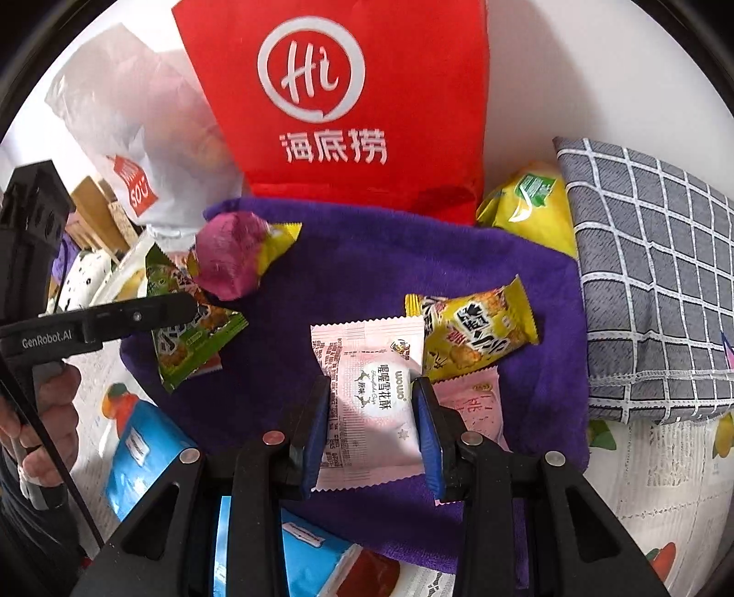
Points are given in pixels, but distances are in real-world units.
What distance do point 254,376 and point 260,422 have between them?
1.37 inches

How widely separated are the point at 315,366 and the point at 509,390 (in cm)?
12.8

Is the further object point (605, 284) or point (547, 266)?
point (547, 266)

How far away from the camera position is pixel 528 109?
18.6 cm

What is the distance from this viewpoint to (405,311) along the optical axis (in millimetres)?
196

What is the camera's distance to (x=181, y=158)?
0.212 metres

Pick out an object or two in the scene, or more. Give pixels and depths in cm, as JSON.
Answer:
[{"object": "pink packet", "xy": [372, 404], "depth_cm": 10.1}]

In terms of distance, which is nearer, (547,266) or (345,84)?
(345,84)

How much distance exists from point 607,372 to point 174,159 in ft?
1.327

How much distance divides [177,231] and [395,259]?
30.3 cm

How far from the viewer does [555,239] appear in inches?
6.81

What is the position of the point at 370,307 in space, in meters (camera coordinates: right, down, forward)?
(-0.001, -0.003, 0.203)

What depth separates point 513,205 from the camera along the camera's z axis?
0.623 ft

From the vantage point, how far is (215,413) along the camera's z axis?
0.174 meters

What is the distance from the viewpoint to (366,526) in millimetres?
110

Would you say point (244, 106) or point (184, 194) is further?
point (184, 194)

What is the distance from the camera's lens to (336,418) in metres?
0.102

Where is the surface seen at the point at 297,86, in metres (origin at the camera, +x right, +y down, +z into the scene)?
(-0.051, -0.156, 0.144)
